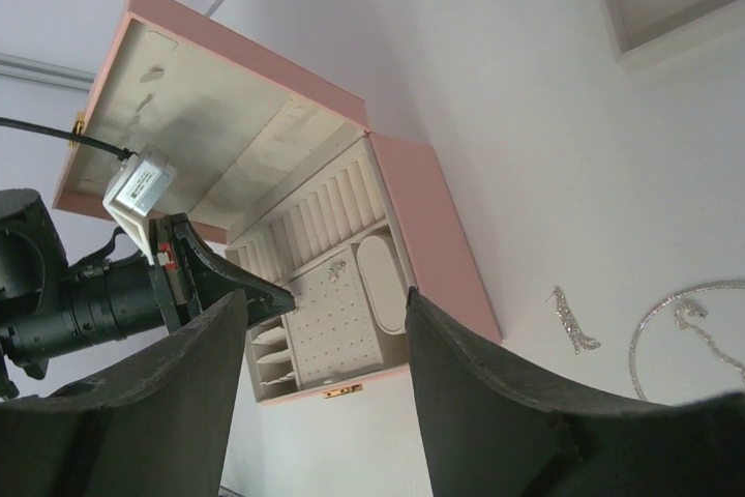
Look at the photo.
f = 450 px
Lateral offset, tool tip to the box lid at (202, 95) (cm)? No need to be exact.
9 to the left
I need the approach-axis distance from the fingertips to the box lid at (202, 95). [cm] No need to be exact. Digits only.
19
